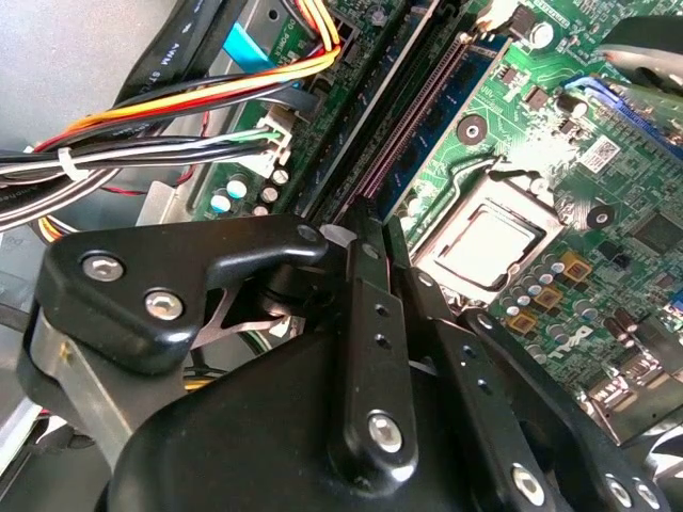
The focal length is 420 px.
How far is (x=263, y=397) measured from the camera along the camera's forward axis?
0.231 ft

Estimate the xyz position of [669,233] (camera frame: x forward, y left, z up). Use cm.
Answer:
(19.1, -15.0, 0.9)

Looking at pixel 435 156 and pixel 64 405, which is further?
pixel 435 156

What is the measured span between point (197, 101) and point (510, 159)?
0.123 m

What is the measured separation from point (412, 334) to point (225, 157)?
0.076 metres

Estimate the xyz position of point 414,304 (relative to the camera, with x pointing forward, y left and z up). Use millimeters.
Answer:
(119, -21, -15)

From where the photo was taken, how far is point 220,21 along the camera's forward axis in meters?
0.103

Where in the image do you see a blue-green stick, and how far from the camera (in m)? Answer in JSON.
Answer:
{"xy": [471, 91], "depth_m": 0.140}

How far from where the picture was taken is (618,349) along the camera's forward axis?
0.753 ft

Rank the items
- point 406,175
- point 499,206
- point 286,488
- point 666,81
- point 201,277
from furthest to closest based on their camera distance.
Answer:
point 499,206 > point 406,175 > point 666,81 > point 201,277 > point 286,488

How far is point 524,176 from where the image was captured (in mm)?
173

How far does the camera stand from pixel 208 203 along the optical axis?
0.180m

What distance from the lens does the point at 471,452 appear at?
2.90 inches

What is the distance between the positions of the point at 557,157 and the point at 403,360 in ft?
0.423

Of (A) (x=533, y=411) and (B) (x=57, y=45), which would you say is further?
(B) (x=57, y=45)

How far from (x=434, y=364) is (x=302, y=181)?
0.310 ft

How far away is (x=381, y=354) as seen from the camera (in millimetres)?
84

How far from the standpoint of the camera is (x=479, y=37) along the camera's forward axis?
0.139m
